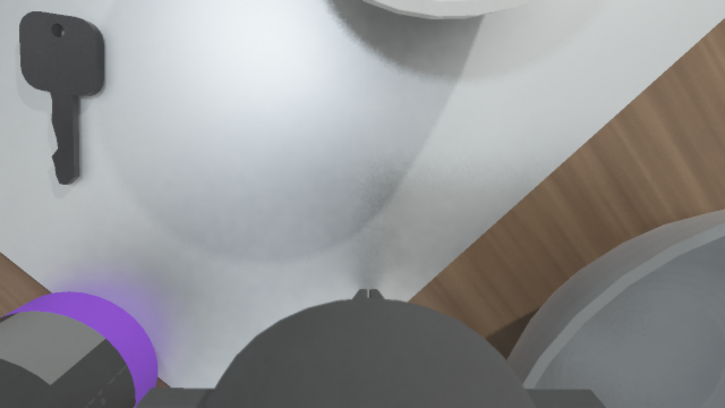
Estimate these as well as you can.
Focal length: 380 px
Along the viewing direction, how far away is the spot at pixel (510,207)? Round it.
5 in
Check: the key located at (62,76) nearer than 3 in to camera?
1) Yes
2) No
2)
Please verify whether the lens is less than 7.3 in from the spot at pixel (709,139).
1) Yes
2) No
1)
What's the camera's distance to the spot at pixel (505,340)?
1) 6 in
2) 4 in
3) 2 in
4) 3 in
1)
The spot at pixel (559,181) — depth?
1) 3 in
2) 5 in
3) 18 in
4) 10 in
2)
How far does the camera sit from the spot at pixel (526,129)?
1) 5 in
2) 8 in
1)
dist the spot at pixel (510,207) to the key located at (62,76)?
1) 3 in
2) 12 in
3) 6 in
3)
If you stretched a string from the spot at pixel (722,120) straight to the spot at pixel (559,181), how long would it be?
1) 2 in
2) 4 in
3) 8 in
4) 1 in
1)
